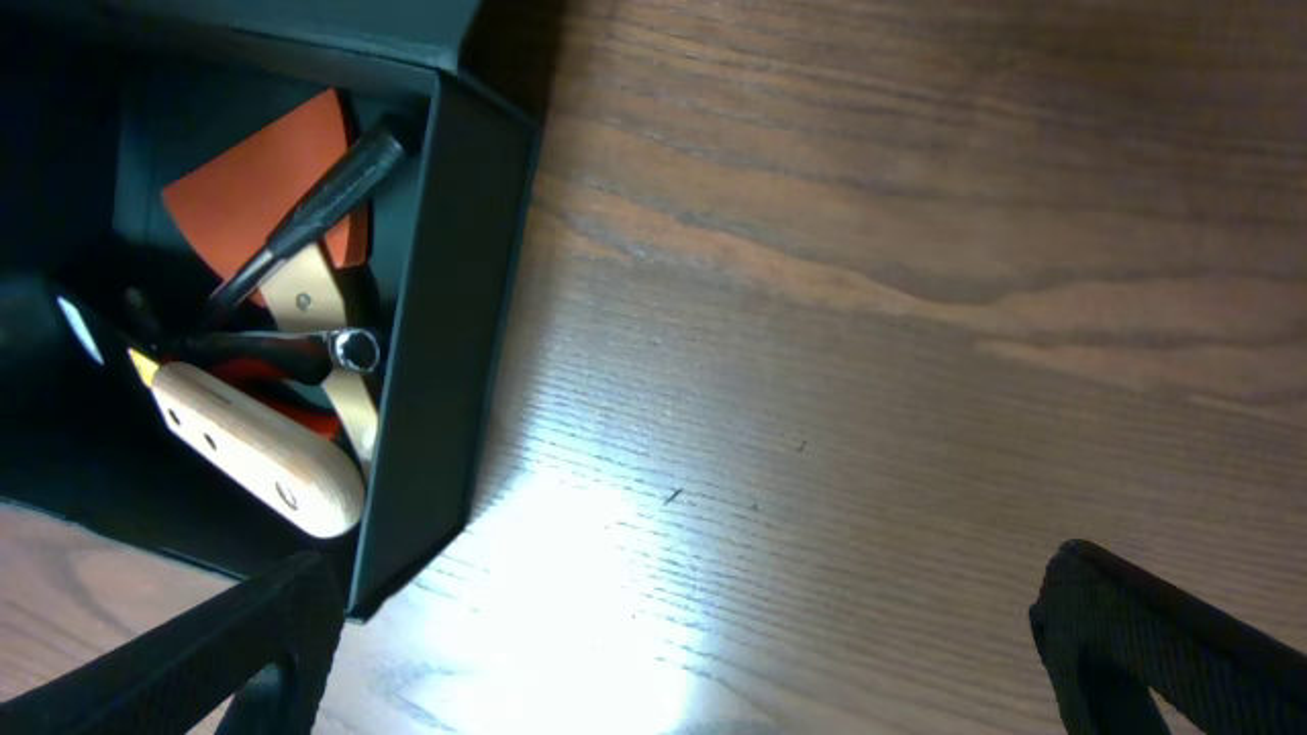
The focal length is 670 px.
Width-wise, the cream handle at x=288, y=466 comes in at 2.6 centimeters.
